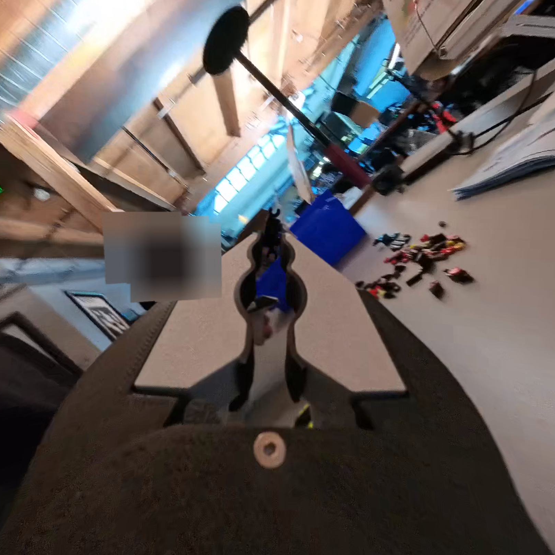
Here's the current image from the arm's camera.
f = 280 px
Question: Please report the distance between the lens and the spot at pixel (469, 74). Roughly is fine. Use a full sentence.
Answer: The spot at pixel (469, 74) sits 1.65 metres from the camera.

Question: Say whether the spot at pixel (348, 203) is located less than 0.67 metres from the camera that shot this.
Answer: No.

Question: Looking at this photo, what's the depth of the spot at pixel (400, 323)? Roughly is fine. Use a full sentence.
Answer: The spot at pixel (400, 323) sits 0.08 metres from the camera.

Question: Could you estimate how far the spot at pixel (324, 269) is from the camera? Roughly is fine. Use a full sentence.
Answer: The camera's distance to the spot at pixel (324, 269) comes out to 0.10 metres.

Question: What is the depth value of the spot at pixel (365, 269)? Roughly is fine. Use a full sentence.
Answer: The distance from the camera to the spot at pixel (365, 269) is 0.44 metres.

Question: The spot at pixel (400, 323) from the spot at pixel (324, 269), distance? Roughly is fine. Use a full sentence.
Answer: The Euclidean distance from the spot at pixel (400, 323) to the spot at pixel (324, 269) measures 0.03 metres.

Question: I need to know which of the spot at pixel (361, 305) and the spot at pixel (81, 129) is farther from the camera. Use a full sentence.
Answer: Between the spot at pixel (361, 305) and the spot at pixel (81, 129), the greater distance from the camera belongs to the spot at pixel (81, 129).

